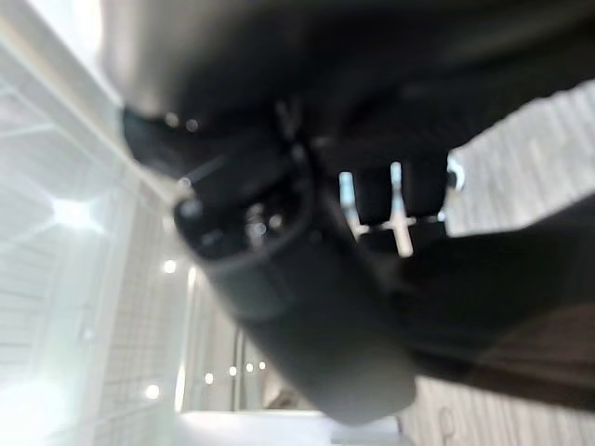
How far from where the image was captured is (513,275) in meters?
0.085

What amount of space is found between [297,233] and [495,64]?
5.1 cm

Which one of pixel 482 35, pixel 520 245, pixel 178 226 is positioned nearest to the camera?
pixel 482 35

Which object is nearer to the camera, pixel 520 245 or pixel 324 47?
pixel 324 47

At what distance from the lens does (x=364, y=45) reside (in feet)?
0.161

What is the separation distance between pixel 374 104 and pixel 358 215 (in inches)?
3.29

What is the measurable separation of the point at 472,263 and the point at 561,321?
25 millimetres

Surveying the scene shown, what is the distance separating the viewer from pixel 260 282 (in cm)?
6.9

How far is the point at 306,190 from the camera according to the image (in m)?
0.066

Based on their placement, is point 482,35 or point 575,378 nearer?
point 482,35

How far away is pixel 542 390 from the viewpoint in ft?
0.248

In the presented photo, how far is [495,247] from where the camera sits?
9.0 cm

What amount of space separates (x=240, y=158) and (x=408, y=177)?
80 mm

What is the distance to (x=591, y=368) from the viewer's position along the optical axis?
0.067 metres

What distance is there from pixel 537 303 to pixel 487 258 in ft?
0.056

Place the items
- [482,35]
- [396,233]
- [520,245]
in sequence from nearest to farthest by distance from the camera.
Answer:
[482,35], [520,245], [396,233]

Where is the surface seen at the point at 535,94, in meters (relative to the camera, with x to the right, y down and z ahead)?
(0.052, -0.030, 0.060)

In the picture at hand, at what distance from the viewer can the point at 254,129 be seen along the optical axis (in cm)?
6.0

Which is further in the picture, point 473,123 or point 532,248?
point 532,248

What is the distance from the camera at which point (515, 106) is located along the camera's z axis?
0.207 feet

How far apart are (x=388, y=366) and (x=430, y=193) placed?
7.2 cm

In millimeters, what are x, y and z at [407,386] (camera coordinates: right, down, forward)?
(38, 53, 98)

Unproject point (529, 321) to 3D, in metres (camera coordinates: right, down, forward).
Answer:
(0.065, 0.025, 0.079)
